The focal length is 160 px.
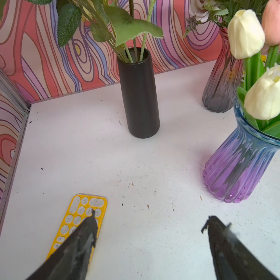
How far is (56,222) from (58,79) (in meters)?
0.471

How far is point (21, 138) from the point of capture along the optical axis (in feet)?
1.759

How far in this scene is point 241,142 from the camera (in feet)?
0.745

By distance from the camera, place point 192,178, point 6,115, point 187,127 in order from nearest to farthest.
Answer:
point 192,178, point 187,127, point 6,115

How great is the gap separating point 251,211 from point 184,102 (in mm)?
347

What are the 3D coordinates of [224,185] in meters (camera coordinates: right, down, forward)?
(0.165, 0.082, 0.295)

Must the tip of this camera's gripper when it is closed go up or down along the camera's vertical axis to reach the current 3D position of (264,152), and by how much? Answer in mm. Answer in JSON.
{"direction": "up", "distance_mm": 32}

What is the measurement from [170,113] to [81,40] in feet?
1.253

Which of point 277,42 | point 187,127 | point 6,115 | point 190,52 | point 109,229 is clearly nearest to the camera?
point 277,42

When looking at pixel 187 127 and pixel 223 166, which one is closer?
pixel 223 166

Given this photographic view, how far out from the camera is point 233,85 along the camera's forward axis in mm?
413

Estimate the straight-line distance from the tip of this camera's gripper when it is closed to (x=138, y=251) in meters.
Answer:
0.265

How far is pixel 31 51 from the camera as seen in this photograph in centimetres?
52.9

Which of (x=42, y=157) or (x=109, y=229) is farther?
(x=42, y=157)

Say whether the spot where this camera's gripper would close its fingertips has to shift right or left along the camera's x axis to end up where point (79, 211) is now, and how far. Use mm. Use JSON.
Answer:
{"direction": "left", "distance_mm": 142}

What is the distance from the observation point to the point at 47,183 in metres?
0.421

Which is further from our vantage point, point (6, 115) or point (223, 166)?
point (6, 115)

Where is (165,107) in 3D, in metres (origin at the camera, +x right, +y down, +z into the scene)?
(0.087, -0.103, 0.526)

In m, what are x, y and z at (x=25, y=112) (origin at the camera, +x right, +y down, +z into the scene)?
(-0.428, -0.097, 0.619)

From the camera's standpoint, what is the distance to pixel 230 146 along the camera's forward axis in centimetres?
25.5

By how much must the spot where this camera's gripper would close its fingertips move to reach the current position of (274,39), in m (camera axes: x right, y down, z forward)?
(0.142, -0.153, 0.065)

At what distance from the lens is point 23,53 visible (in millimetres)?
528

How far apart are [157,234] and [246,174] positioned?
0.202m

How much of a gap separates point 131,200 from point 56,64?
1.689 feet

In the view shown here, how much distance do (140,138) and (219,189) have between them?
0.796ft

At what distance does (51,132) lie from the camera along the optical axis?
20.60 inches

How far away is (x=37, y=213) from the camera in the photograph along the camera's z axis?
38.1 centimetres
